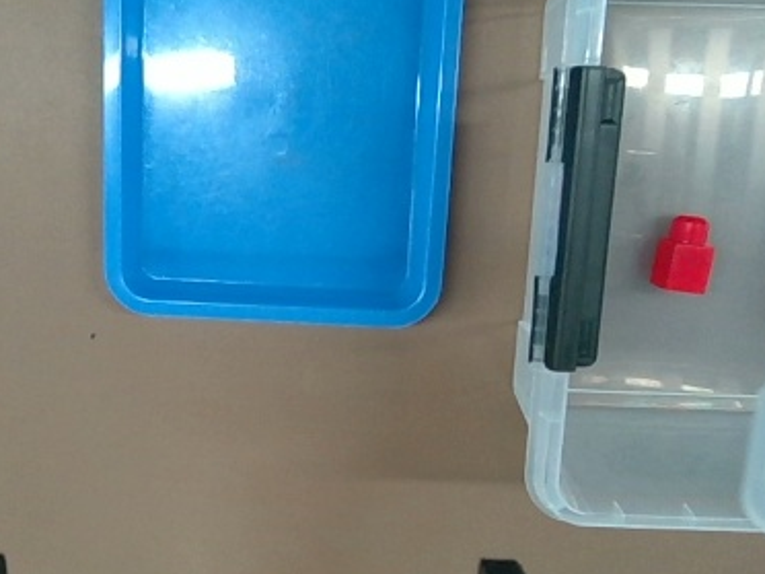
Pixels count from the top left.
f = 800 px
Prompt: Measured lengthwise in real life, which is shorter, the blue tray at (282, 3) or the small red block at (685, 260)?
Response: the small red block

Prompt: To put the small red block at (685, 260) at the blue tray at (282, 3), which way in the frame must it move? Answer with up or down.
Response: up

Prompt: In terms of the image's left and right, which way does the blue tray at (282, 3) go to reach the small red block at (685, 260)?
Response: right

